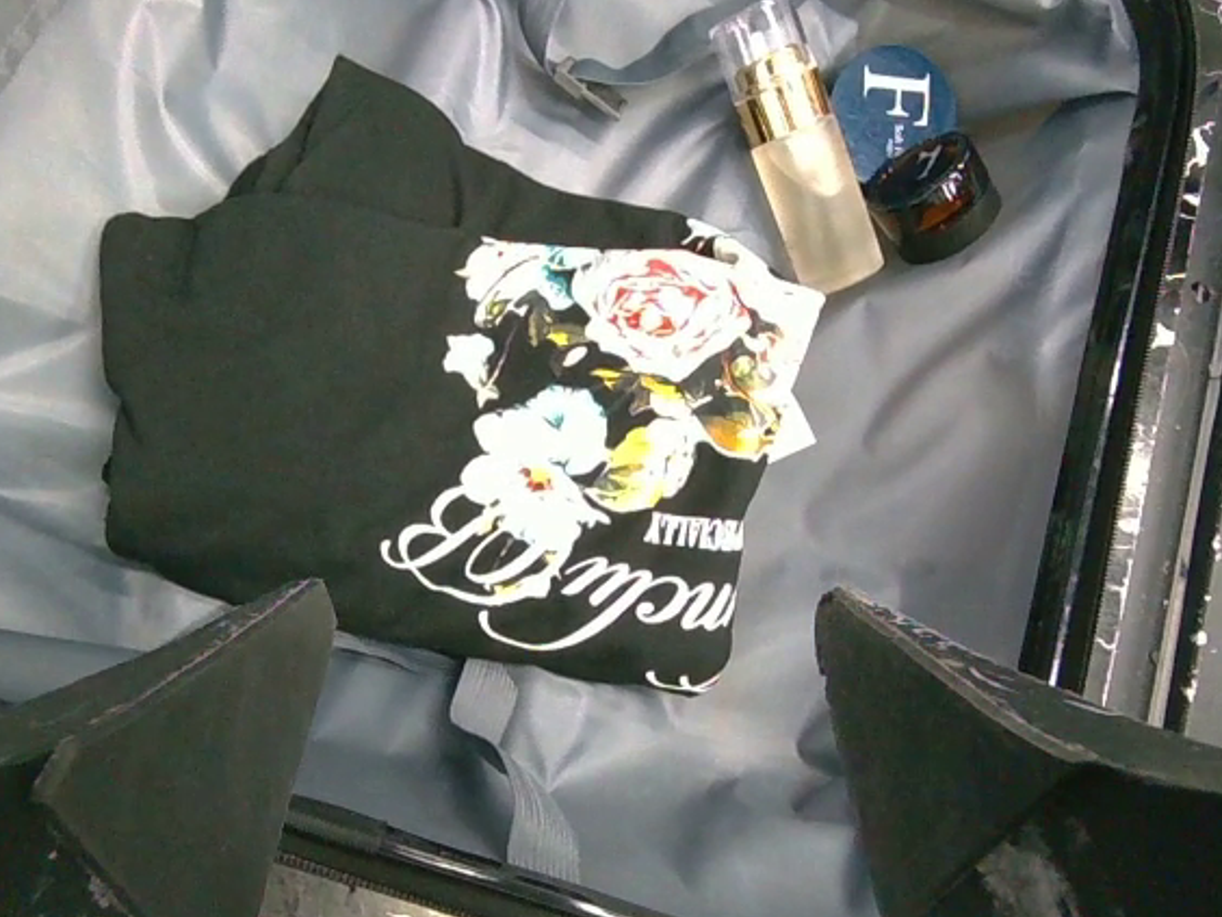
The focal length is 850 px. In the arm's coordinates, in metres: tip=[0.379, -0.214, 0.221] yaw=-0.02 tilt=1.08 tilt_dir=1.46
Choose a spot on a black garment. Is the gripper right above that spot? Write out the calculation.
Black garment: pixel (497, 484)
Where the gripper would land: (495, 642)
Gap right in the image ≈ -0.001 m
Gap up in the image ≈ 0.057 m
Image right, in the arm's axes = (cos(yaw), sin(yaw)) = (cos(-0.02), sin(-0.02)) = (1.000, -0.020)
Image up, in the arm's axes = (-sin(yaw), cos(yaw)) = (0.020, 1.000)
Move = gap right × image right + gap up × image up = -0.001 × (1.000, -0.020) + 0.057 × (0.020, 1.000) = (0.000, 0.057) m
New position = tip + move = (0.379, -0.214) + (0.000, 0.057) = (0.379, -0.157) m
Length of the move = √(0.000² + 0.057²) = 0.057 m
Lined up (within 0.02 m)? 0.057 ≥ 0.02, so no
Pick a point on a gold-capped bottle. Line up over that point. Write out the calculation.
Gold-capped bottle: pixel (800, 152)
Where the gripper would land: (495, 642)
Gap right in the image ≈ 0.119 m
Gap up in the image ≈ 0.200 m
Image right, in the arm's axes = (cos(yaw), sin(yaw)) = (cos(-0.02), sin(-0.02)) = (1.000, -0.020)
Image up, in the arm's axes = (-sin(yaw), cos(yaw)) = (0.020, 1.000)
Move = gap right × image right + gap up × image up = 0.119 × (1.000, -0.020) + 0.200 × (0.020, 1.000) = (0.123, 0.198) m
New position = tip + move = (0.379, -0.214) + (0.123, 0.198) = (0.502, -0.016) m
Length of the move = √(0.123² + 0.198²) = 0.233 m
Already lined up (within 0.02 m)? 0.233 ≥ 0.02, so no
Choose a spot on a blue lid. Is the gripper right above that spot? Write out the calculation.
Blue lid: pixel (891, 98)
Where the gripper would land: (495, 642)
Gap right in the image ≈ 0.166 m
Gap up in the image ≈ 0.237 m
Image right, in the arm's axes = (cos(yaw), sin(yaw)) = (cos(-0.02), sin(-0.02)) = (1.000, -0.020)
Image up, in the arm's axes = (-sin(yaw), cos(yaw)) = (0.020, 1.000)
Move = gap right × image right + gap up × image up = 0.166 × (1.000, -0.020) + 0.237 × (0.020, 1.000) = (0.171, 0.234) m
New position = tip + move = (0.379, -0.214) + (0.171, 0.234) = (0.550, 0.020) m
Length of the move = √(0.171² + 0.234²) = 0.290 m
Lined up (within 0.02 m)? 0.290 ≥ 0.02, so no
